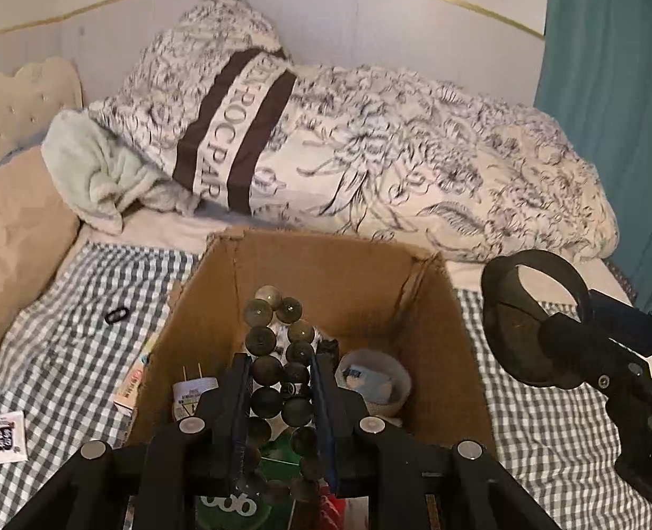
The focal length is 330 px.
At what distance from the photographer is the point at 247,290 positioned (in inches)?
13.98

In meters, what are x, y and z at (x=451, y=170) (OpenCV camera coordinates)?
(0.219, -0.161, 0.516)

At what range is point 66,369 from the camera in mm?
287

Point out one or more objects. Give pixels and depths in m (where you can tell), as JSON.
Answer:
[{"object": "white roll", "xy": [374, 379], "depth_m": 0.329}, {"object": "green pack", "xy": [239, 506], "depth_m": 0.171}, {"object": "teal curtain", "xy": [620, 104]}, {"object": "checked cloth", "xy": [53, 343], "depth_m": 0.307}, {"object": "black ring", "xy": [116, 314]}, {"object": "white plug", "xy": [193, 391]}]

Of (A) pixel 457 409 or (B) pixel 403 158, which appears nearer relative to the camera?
(A) pixel 457 409

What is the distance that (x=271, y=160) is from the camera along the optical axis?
0.461 m

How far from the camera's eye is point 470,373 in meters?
0.217

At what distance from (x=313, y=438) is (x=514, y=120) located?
2.889ft

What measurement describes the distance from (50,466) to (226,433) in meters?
0.329

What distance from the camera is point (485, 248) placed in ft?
1.738

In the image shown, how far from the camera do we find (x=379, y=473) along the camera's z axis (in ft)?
0.204

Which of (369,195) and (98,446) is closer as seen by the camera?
(98,446)

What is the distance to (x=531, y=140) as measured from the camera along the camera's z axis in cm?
65.1

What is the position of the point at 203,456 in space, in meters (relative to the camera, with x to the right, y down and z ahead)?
(-0.028, 0.046, 0.065)

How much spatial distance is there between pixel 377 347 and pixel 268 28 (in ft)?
2.582

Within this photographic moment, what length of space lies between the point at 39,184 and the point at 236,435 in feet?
2.080

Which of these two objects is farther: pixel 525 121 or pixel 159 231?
pixel 525 121

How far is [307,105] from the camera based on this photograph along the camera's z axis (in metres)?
0.486
